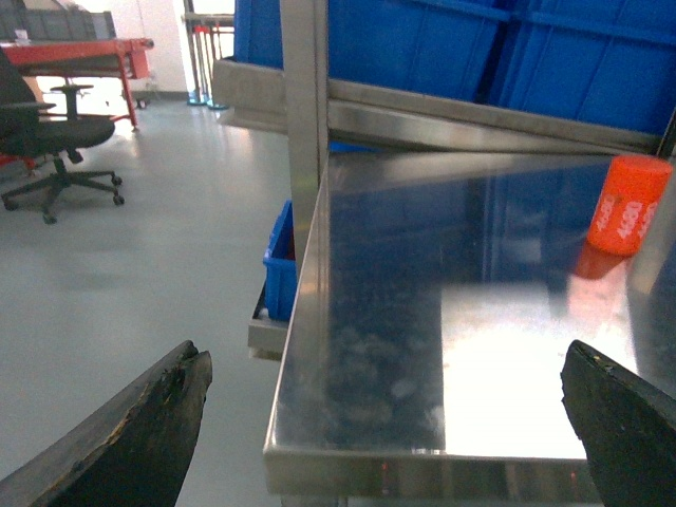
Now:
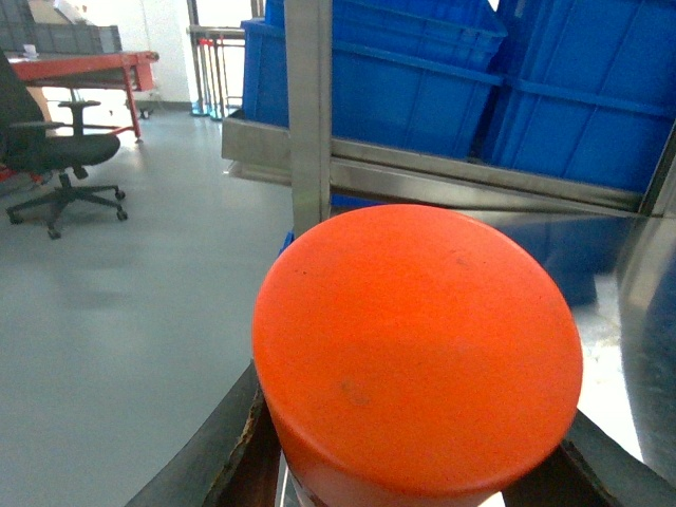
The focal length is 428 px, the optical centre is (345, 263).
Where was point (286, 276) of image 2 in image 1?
moved
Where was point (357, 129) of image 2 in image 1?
[356, 74]
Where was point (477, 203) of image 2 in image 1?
[485, 148]
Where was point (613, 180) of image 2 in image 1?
[629, 121]
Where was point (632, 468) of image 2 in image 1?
on the gripper
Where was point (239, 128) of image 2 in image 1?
[230, 70]
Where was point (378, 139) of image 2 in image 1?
[379, 85]
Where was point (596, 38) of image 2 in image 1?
out of view
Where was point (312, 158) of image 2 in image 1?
[308, 98]
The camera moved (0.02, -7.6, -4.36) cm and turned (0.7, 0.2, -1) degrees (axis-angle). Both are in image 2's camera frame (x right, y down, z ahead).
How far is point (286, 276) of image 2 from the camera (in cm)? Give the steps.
Same point in image 1: it moved, so can't triangulate
Depth ≈ 6.6 cm
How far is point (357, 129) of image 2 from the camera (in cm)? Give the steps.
Same point in image 1: (356, 74)
Lens distortion: small
Corrected for the turn = (356, 74) rotated by (-0.7, -0.2, 1) degrees = (358, 80)
Parallax in y = 80 - 129 = -49 px
Pixels from centre = 80 - 263 = -183 px
Depth = (focal length * move down - pixels from centre * move ahead) / parallax = (428 * (-7.6) - (-183) * (-4.36)) / (-49) = (-3252.8 - 797.88) / (-49) = -4050.68 / (-49) = 82.7 cm
